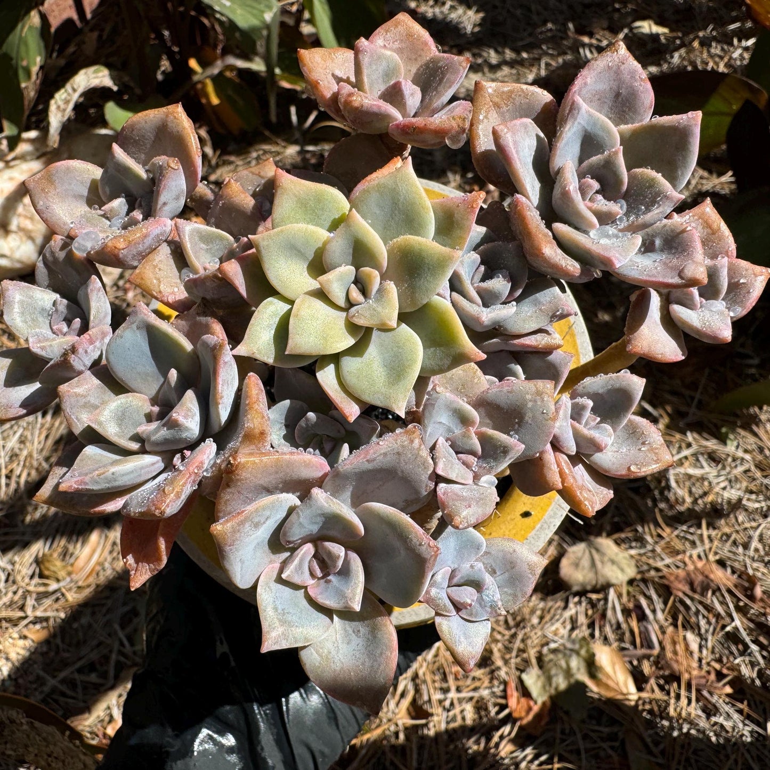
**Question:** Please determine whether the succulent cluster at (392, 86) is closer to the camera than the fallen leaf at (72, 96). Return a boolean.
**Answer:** true

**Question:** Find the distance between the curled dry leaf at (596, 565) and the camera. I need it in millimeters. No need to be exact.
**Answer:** 499mm

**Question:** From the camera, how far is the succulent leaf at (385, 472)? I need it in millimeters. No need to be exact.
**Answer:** 295mm

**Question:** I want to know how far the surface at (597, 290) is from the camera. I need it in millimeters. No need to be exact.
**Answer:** 555mm

